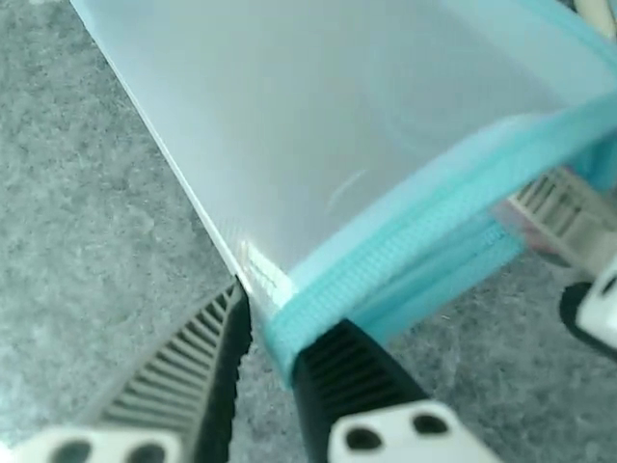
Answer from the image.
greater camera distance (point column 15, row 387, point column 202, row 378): point column 15, row 387
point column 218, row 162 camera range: 152 millimeters
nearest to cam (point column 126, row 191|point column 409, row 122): point column 409, row 122
